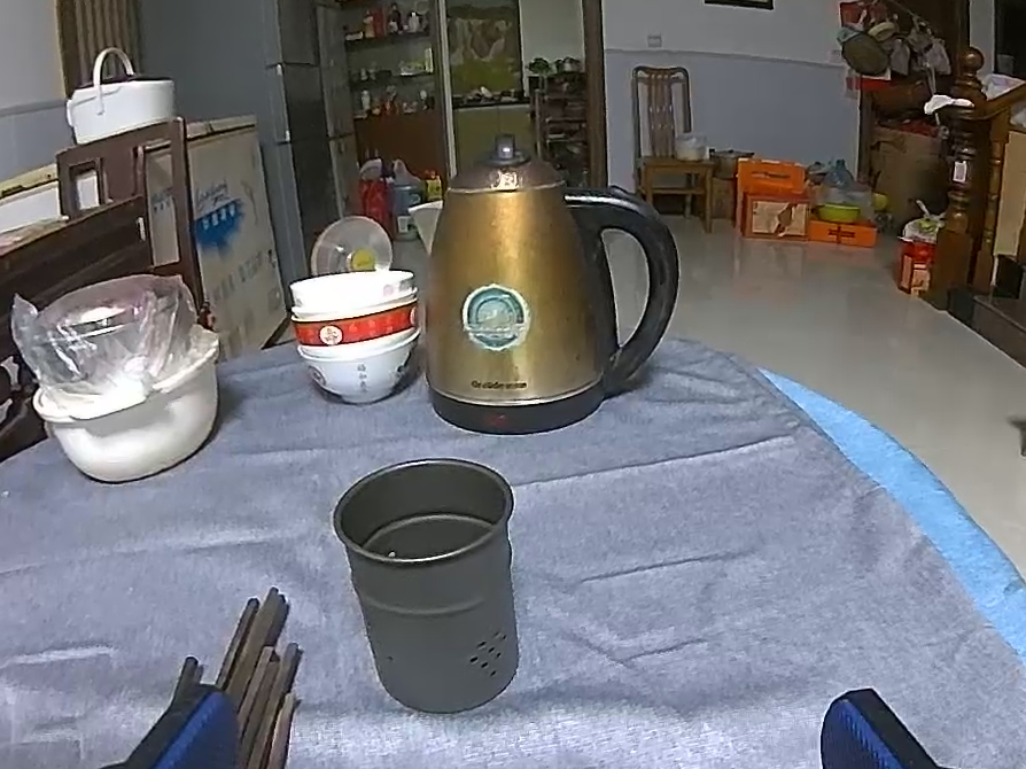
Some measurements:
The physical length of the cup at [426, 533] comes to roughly 0.12 m.
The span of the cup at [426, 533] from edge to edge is 0.07 m.
